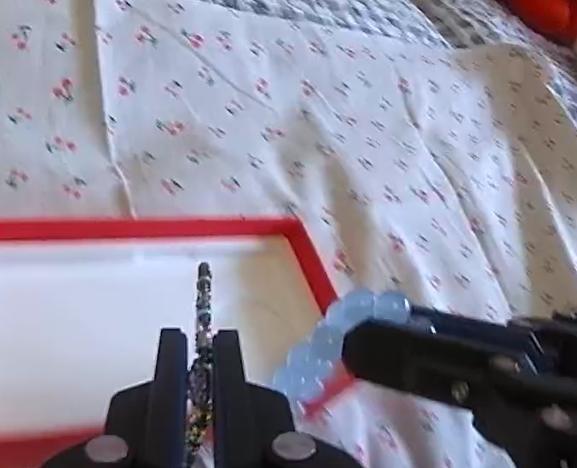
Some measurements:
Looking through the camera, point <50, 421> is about 6.7 in away.
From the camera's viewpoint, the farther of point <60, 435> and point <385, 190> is point <385, 190>.
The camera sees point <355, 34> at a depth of 19.1 in.
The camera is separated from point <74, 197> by 10.5 in.
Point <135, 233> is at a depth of 9.0 in.
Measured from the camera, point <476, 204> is 17.5 in away.
